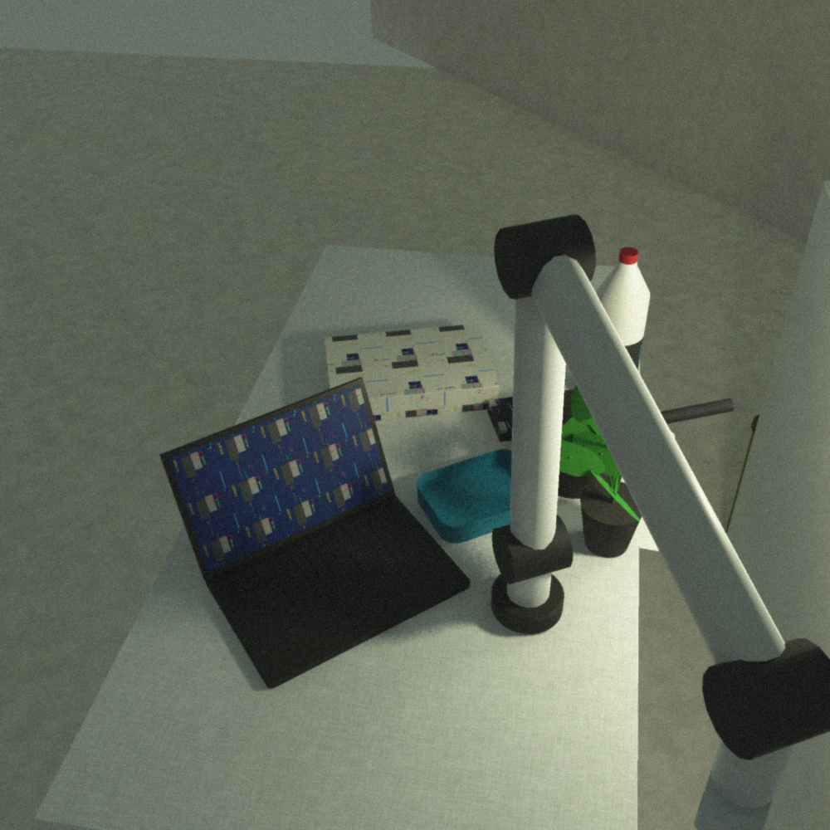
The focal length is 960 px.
What is the length of the box located at <416, 370> at its widest or tallest, whichever is longer, in m?
Answer:
approximately 0.30 metres
Let's figure out how wide the laptop is. In m, please.
Answer:
approximately 0.33 metres
please estimate depth for the tray
In m, please.
Answer:
approximately 1.56 metres
From the camera's point of view, is the box located at <416, 370> or the laptop farther away?
Answer:
the box
